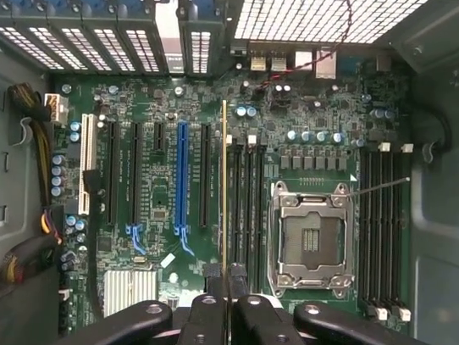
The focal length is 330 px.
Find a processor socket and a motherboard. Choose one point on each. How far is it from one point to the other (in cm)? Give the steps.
Processor socket: pixel (312, 241), depth ≈ 29.5 cm
Motherboard: pixel (156, 212), depth ≈ 29.4 cm
Gap across the image ≈ 14.0 cm
Depth gap = 29.5 − 29.4 = 0.1 cm
Straight-line distance = √(gap across the image² + depth gap²) = √(14.0² + 0.1²) = 14.0 cm
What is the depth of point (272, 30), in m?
0.248
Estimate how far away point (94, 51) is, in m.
0.242
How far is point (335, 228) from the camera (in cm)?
29.6
